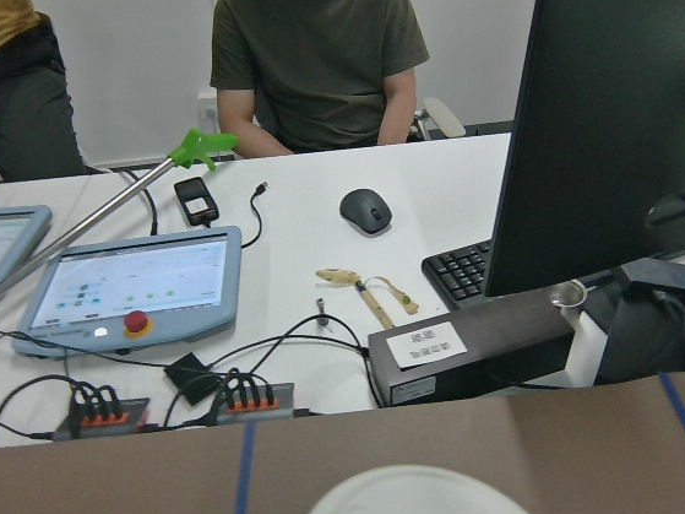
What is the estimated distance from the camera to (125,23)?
2124 millimetres

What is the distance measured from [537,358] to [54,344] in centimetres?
60.4

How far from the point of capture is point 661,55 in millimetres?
448

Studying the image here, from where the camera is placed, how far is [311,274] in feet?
2.816

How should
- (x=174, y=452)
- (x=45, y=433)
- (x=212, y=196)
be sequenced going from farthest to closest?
(x=212, y=196)
(x=45, y=433)
(x=174, y=452)

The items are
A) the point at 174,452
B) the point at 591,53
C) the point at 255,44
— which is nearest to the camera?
the point at 591,53

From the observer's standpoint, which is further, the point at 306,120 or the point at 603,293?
the point at 306,120

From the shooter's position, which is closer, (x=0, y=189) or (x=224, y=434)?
(x=224, y=434)

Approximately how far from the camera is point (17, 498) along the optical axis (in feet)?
1.654

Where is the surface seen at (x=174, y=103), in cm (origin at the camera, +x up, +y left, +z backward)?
(62.5, 68.3, -233.7)

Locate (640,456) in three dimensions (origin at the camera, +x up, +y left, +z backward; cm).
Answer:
(-17.3, -25.7, -48.0)

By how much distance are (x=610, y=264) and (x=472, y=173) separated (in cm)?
44.7

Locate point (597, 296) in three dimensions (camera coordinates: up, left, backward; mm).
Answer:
(-53, -346, -760)

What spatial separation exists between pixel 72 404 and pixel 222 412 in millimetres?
154

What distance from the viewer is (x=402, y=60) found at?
134.1cm

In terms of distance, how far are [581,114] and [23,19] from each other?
4.636 feet

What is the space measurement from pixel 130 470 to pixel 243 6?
3.528 feet

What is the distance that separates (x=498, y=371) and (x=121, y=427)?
16.90 inches

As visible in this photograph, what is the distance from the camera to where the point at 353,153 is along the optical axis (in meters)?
1.120

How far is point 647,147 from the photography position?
1.676ft

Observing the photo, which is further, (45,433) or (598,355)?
(598,355)

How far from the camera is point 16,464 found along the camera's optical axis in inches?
20.87

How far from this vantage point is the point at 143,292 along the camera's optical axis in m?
0.815
